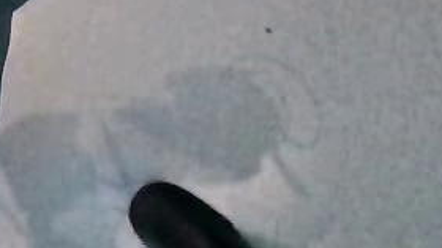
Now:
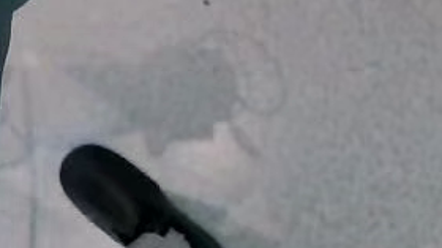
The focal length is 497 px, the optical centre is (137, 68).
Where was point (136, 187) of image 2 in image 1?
[209, 225]
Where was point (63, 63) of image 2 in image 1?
[126, 100]
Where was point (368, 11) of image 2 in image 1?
out of view
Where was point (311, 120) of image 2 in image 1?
[391, 149]
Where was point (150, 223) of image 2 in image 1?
out of view
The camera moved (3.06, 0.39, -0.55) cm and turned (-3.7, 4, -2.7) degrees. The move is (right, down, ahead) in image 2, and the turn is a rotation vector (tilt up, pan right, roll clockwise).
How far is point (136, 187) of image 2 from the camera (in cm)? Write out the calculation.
Same point in image 1: (209, 225)
Lens distortion: small
With the camera's turn undone = (209, 225) rotated by (3.7, -4, 2.7) degrees = (166, 192)
Disparity in x = 166 - 136 = 30 px
Pixels from centre = 166 - 137 = 29 px
Depth = (focal length × move right - pixels from centre × move ahead) / disparity = (497 × 3.06 - 29 × (-0.55)) / 30 = (1520.82 - (-15.95)) / 30 = 1536.77 / 30 = 51.2 cm
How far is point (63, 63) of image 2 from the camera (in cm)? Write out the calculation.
Same point in image 1: (126, 100)
Lens distortion: small
With the camera's turn undone = (126, 100) rotated by (3.7, -4, 2.7) degrees = (90, 67)
Disparity in x = 90 - 63 = 27 px
Pixels from centre = 90 - 137 = -47 px
Depth = (focal length × move right - pixels from centre × move ahead) / disparity = (497 × 3.06 - (-47) × (-0.55)) / 27 = (1520.82 - 25.85) / 27 = 1494.97 / 27 = 55.4 cm
